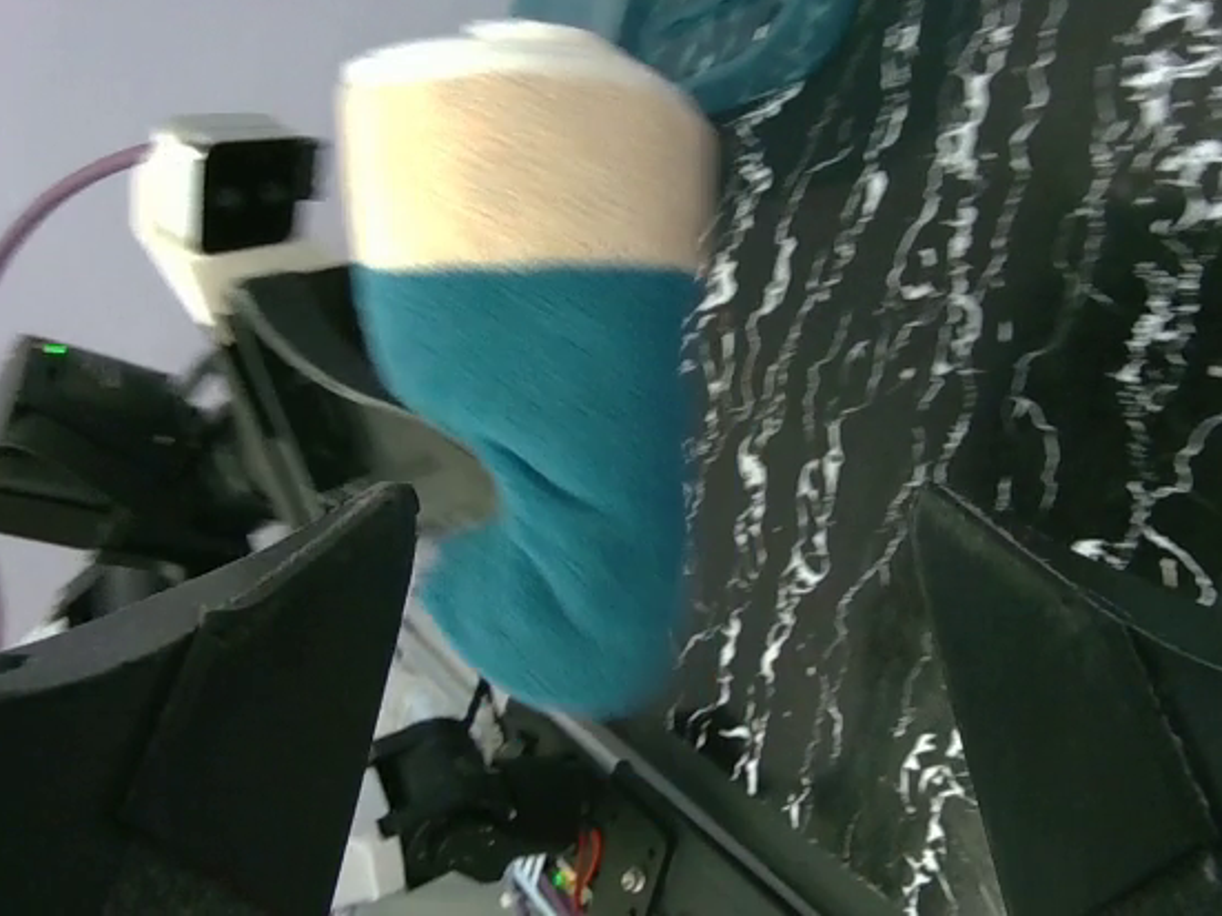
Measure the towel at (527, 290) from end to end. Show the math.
True size ≈ 17.5 cm
Endpoints: (527, 23), (527, 701)
Size in the image = 701 - 23 = 678 px
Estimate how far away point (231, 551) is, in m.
0.347
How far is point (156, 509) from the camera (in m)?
0.321
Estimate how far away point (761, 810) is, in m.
0.496
